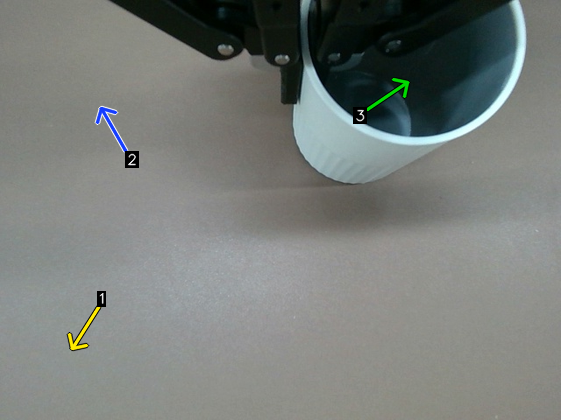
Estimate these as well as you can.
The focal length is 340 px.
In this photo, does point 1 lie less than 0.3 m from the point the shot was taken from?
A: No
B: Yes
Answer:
B
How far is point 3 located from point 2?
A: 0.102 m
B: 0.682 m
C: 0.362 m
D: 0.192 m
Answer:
D
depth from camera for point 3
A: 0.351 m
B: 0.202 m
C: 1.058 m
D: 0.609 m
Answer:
B
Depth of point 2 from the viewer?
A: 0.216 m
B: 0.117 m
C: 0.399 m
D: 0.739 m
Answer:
A
